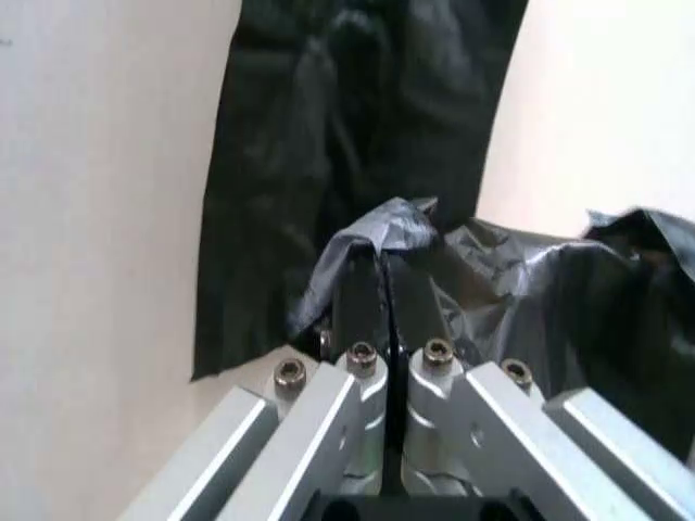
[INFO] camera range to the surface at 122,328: 33.0 centimeters
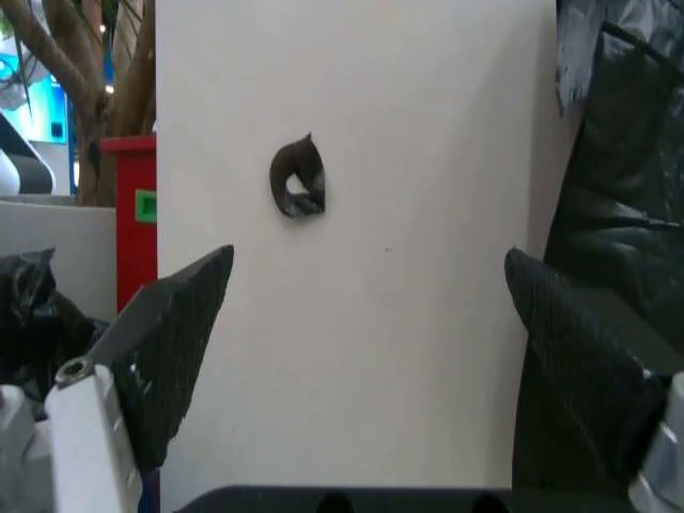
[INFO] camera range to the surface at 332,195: 38.7 centimeters
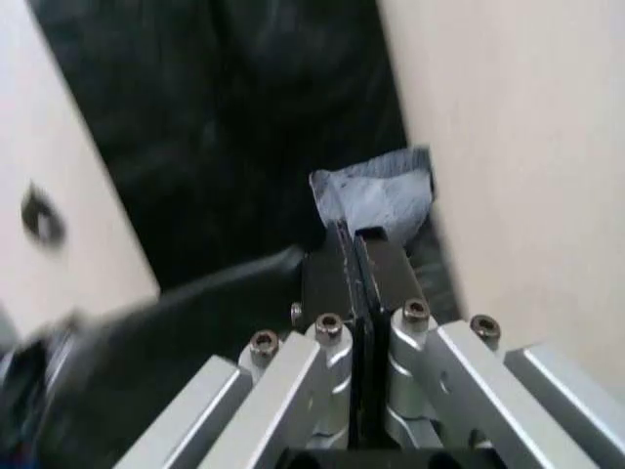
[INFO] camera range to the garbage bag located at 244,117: 34.6 centimeters
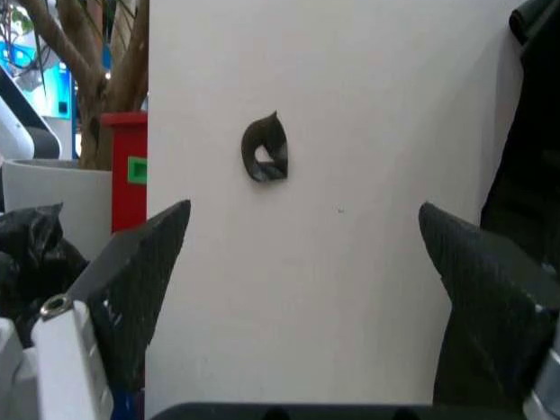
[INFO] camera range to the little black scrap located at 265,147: 38.9 centimeters
